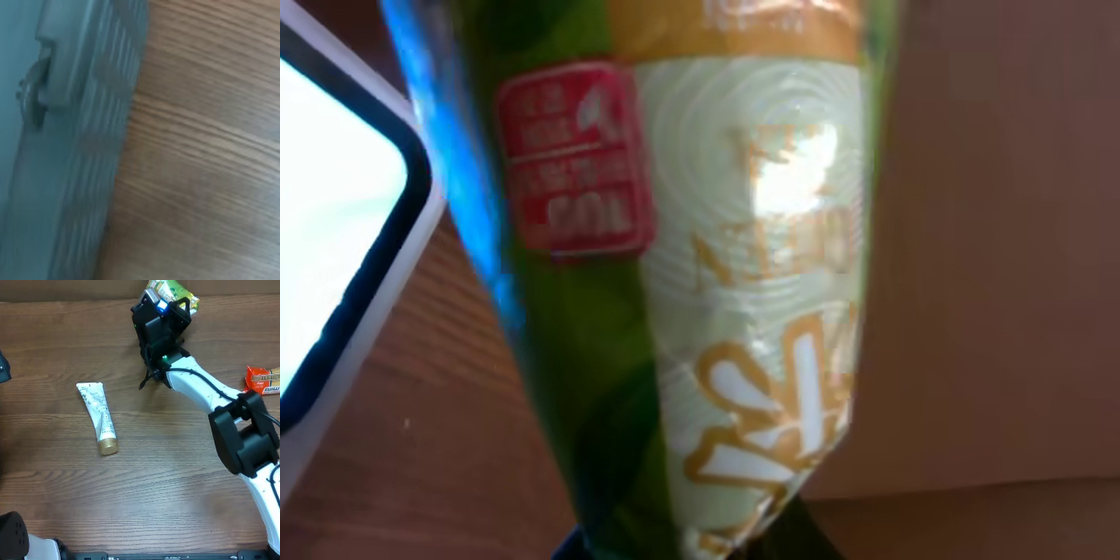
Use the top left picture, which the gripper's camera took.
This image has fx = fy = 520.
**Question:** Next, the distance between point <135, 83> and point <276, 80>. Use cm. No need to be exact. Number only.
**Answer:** 11

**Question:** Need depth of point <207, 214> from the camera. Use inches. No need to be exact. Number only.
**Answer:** 17

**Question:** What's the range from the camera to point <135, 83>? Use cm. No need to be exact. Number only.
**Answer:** 42

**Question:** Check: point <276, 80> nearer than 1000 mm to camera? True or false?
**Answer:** true

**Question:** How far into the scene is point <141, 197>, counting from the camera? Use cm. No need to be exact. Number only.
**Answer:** 44

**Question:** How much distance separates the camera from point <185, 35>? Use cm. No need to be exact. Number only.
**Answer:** 44

